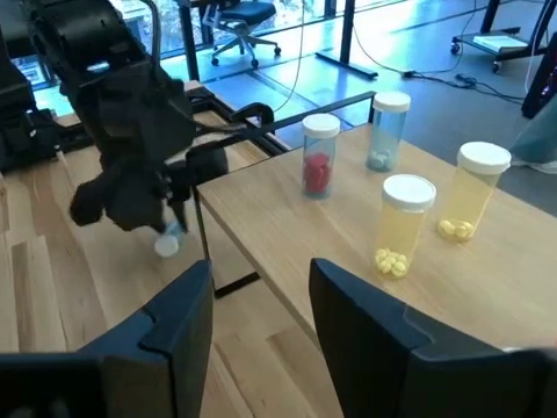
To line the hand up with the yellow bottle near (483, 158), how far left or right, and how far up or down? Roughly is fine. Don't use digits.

Right thirteen centimetres, then up one centimetre

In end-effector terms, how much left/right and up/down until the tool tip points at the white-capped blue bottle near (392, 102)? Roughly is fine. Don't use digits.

Right eleven centimetres, then up three centimetres

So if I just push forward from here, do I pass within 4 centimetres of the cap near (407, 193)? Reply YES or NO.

NO

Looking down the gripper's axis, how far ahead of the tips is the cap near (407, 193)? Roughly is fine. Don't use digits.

Nine centimetres

